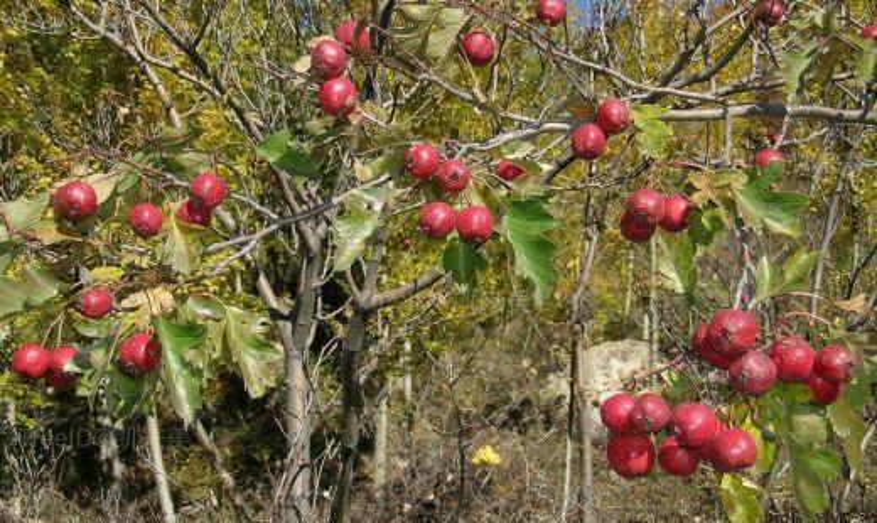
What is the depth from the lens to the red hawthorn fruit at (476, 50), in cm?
50.8
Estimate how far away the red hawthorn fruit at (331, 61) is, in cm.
45.0
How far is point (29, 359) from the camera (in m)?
0.49
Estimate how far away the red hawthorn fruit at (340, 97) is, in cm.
43.8
